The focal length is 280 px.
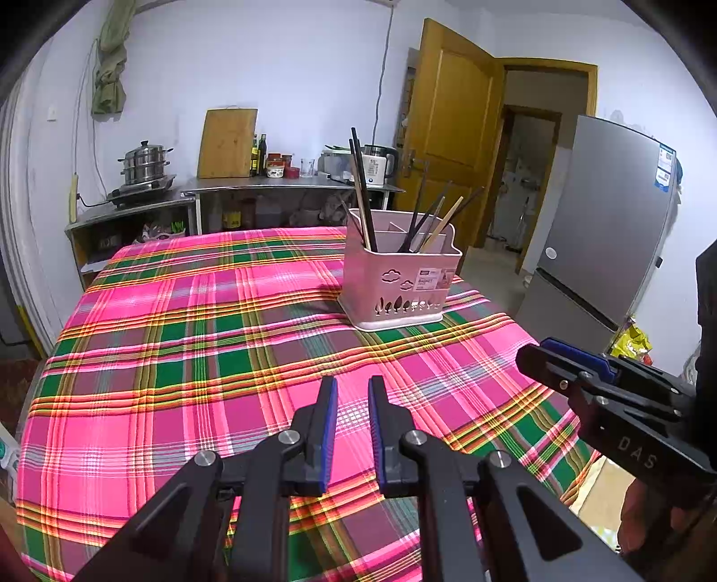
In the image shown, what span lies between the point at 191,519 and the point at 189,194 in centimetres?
136.5

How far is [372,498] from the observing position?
185 mm

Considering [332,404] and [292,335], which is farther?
[292,335]

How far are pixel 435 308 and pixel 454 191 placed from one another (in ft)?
5.631

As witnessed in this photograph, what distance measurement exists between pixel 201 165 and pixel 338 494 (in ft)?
5.714

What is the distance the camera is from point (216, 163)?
4.240 ft

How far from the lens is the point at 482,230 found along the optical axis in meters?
3.164

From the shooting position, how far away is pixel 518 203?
333.5 cm

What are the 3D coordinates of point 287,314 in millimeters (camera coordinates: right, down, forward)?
(-94, 2, 375)

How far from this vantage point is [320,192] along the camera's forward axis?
162.2 cm

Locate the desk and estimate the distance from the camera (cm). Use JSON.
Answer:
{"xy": [179, 349], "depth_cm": 28.2}

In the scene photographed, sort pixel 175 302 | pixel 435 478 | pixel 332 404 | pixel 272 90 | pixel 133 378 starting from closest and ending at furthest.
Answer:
1. pixel 435 478
2. pixel 332 404
3. pixel 133 378
4. pixel 175 302
5. pixel 272 90

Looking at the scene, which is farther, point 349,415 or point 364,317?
point 364,317

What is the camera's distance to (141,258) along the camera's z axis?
466 mm

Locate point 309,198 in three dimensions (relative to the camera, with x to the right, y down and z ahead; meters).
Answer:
(-0.293, -0.730, 1.626)

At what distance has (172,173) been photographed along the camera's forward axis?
123.1 centimetres

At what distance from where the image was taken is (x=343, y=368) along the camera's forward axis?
12.02 inches

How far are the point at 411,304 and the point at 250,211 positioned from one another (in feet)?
4.756
